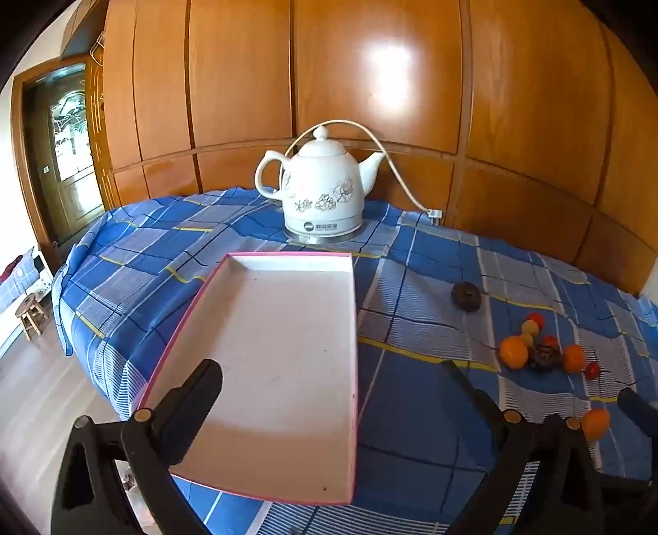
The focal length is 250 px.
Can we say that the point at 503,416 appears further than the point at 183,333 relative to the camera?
No

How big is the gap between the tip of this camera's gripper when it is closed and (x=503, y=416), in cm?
9.2

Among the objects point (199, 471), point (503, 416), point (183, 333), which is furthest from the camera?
point (183, 333)

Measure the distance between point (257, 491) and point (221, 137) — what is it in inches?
30.71

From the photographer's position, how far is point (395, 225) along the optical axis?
48.9cm

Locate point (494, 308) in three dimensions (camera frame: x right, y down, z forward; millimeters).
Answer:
(239, 30, 301)

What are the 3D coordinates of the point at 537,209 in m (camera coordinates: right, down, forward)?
(0.471, -0.174, 0.398)

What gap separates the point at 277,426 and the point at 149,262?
414 millimetres

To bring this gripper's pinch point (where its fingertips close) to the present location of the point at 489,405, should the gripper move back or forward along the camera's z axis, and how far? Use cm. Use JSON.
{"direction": "back", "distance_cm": 6.3}

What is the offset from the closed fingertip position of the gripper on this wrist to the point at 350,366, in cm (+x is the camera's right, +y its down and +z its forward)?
(2.3, 4.1, 10.4)

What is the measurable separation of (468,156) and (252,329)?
516mm

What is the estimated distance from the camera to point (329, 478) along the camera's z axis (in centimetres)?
15.0

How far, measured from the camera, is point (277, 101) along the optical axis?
1.588ft

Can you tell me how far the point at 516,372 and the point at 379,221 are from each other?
0.389m

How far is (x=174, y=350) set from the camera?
0.224 metres

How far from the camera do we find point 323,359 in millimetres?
241

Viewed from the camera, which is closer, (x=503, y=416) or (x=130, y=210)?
(x=503, y=416)

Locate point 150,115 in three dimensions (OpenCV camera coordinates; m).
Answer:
(-0.654, -0.635, 0.600)

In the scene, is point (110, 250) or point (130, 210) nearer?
point (110, 250)

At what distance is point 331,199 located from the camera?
38.2 centimetres

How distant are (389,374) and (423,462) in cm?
9.3

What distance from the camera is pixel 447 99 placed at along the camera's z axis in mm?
357

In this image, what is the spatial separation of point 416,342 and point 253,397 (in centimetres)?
17.5

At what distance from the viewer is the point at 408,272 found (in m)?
0.353

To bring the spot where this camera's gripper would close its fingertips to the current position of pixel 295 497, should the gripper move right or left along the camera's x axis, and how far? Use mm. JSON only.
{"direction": "left", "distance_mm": 23}

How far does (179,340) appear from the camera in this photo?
0.233 meters

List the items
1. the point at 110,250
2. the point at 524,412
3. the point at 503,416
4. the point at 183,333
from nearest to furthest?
the point at 503,416 < the point at 524,412 < the point at 183,333 < the point at 110,250
